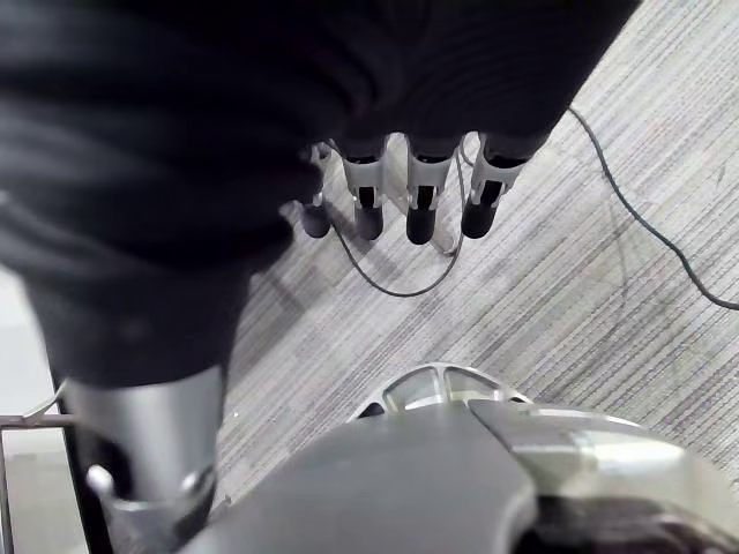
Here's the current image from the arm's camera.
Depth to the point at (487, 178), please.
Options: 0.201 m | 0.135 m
0.135 m
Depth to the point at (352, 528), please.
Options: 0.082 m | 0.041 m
0.082 m
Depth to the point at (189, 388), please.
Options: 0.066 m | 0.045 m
0.066 m
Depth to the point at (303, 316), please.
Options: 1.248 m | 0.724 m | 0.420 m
0.724 m
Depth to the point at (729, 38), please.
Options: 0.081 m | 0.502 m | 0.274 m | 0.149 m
0.502 m
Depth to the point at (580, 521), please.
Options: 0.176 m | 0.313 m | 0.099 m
0.099 m
